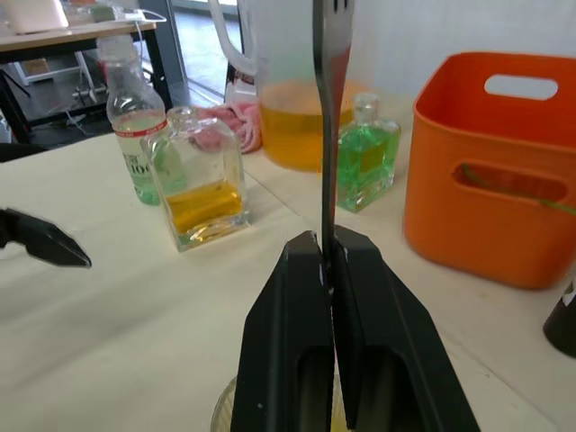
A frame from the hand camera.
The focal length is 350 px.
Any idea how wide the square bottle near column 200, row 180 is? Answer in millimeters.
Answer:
89 millimeters.
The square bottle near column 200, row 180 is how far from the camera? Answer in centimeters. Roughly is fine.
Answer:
36 centimeters.
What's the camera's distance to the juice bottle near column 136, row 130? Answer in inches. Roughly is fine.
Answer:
16 inches.
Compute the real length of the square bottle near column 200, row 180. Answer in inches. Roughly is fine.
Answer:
6 inches.
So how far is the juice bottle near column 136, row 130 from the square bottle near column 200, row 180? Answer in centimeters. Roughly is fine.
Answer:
11 centimeters.
